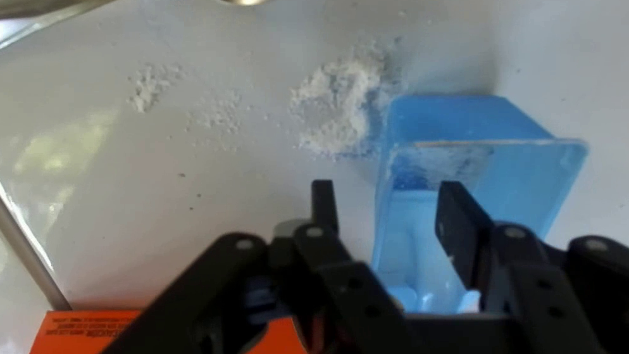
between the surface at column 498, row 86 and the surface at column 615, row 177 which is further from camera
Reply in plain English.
My answer is the surface at column 615, row 177.

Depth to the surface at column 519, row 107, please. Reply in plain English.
Approximately 0.191 m.

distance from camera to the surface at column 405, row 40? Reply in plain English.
Around 0.168 m.

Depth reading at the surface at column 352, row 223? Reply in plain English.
I'd estimate 0.232 m.

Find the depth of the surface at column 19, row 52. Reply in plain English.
0.167 m from the camera.

